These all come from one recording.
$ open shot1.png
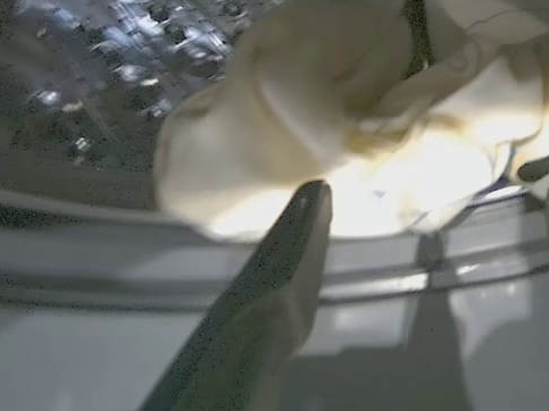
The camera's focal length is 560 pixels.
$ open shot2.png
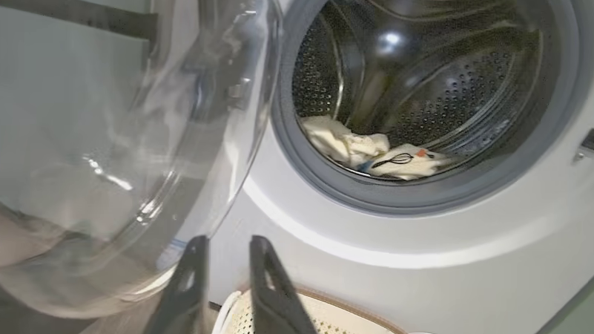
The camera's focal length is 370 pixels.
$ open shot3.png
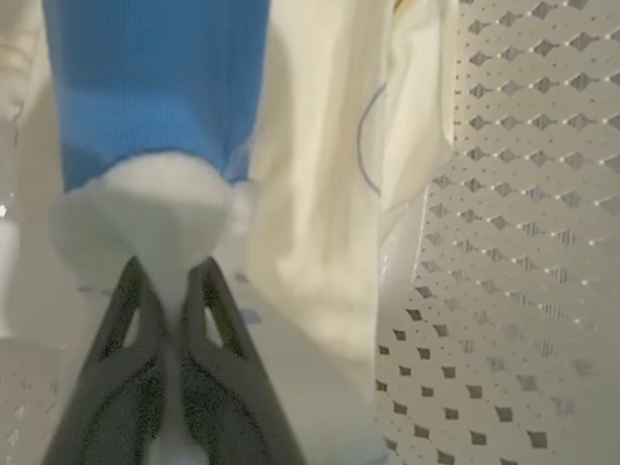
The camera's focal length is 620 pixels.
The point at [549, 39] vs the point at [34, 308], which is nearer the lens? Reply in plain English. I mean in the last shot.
Of the point at [549, 39] and the point at [34, 308], the one in front from the camera's view is the point at [549, 39].

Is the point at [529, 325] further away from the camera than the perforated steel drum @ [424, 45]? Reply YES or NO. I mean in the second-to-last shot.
NO

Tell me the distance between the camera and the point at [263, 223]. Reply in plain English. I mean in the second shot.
From where the picture was taken, the point at [263, 223] is about 53.9 cm away.

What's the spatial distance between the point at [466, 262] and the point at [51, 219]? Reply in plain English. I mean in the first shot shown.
The straight-line distance between the point at [466, 262] and the point at [51, 219] is 13.6 cm.

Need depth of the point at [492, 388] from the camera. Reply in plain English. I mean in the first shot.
The point at [492, 388] lies at roughly 17.8 cm from the camera.

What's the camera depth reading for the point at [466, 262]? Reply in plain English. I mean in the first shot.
From where the picture was taken, the point at [466, 262] is about 19.2 cm away.

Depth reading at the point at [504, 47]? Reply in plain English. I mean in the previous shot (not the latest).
The camera sees the point at [504, 47] at a depth of 69.8 cm.

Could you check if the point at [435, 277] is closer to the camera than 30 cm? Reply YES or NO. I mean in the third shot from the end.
YES

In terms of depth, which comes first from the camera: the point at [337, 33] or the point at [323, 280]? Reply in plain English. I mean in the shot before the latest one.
Between the point at [337, 33] and the point at [323, 280], the one more in the foreground is the point at [323, 280].

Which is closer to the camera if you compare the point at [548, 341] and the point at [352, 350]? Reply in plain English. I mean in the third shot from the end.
Weighing the point at [548, 341] against the point at [352, 350] for camera distance, the nearer is the point at [548, 341].

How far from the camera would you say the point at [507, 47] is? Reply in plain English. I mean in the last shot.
By my estimate, the point at [507, 47] is 19.1 cm from the camera.

